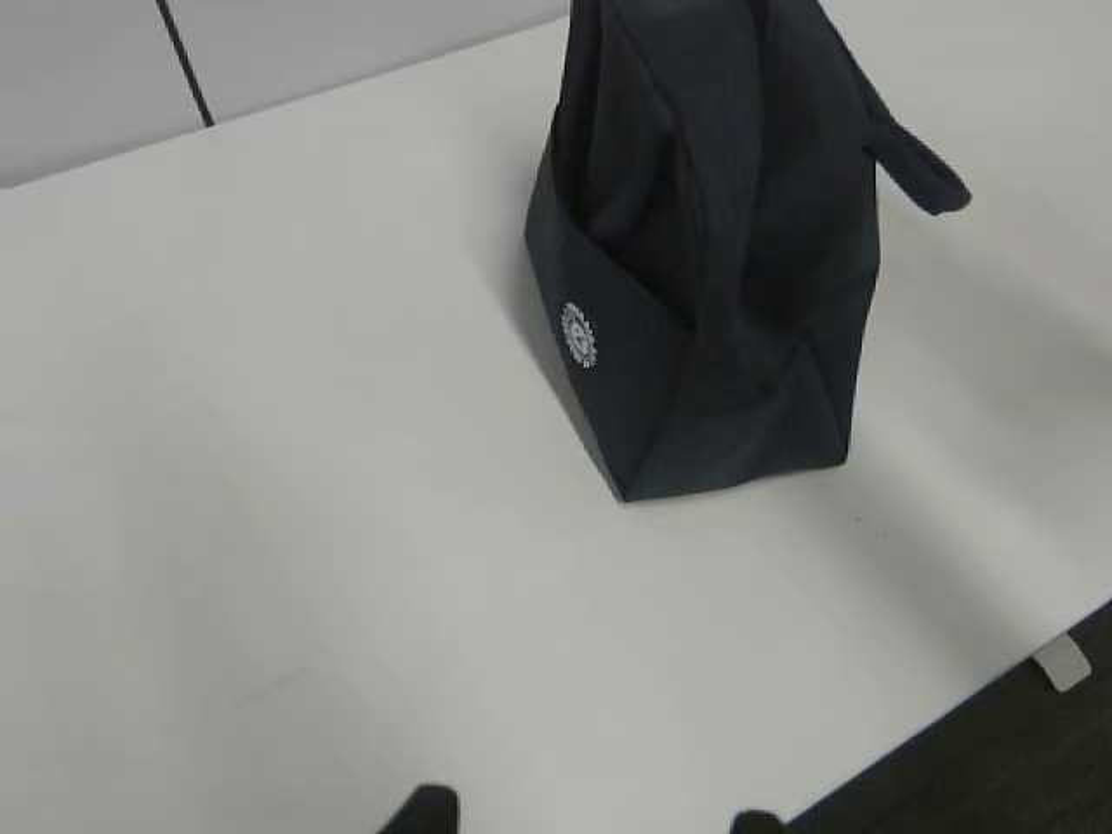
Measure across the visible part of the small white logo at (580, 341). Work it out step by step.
Real span ≈ 3.3 cm
Endpoints: (568, 302), (589, 367)
Span in pixels = sqrt((589 - 568)^2 + (367 - 302)^2) = 68 px
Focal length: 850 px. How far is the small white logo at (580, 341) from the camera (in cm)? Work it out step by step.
Distance from the camera = focal length * real span / span in pixels = 850 * 3.3 / 68 = 41.2 cm
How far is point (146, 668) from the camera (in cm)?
37.6
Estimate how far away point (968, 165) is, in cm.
57.2
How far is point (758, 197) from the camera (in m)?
0.352
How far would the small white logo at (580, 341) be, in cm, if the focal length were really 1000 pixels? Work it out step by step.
Distance from the camera = focal length * real span / span in pixels = 1000 * 3.3 / 68 = 48.5 cm
